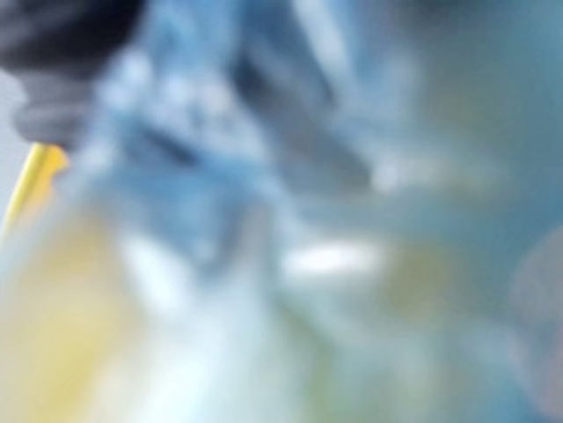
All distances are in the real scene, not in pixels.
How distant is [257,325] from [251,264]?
27mm

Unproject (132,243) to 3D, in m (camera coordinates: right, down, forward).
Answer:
(-0.066, 0.010, 0.123)

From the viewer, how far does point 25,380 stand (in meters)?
0.11

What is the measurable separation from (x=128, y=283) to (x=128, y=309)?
0.040 feet

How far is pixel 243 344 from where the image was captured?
4.65 inches

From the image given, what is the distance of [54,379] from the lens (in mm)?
114

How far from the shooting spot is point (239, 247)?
0.13m

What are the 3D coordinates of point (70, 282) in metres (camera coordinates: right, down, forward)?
(-0.097, 0.029, 0.127)

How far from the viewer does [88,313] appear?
4.92 inches

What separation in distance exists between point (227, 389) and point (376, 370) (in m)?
0.07

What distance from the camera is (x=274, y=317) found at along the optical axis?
0.404 feet

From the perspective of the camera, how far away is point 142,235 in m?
0.12

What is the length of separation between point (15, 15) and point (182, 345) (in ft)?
0.54

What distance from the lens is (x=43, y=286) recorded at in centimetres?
12.8

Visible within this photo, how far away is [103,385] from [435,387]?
0.475 ft

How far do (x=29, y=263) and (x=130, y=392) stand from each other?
8.5 centimetres

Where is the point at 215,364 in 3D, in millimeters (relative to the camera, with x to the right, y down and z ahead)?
(-26, 62, 116)

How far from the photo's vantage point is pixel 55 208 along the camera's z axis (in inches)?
5.24
